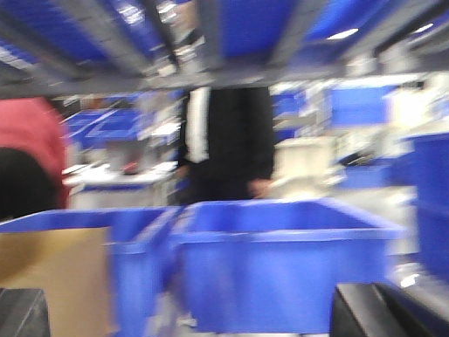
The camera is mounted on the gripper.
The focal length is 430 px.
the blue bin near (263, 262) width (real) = 323 millimetres
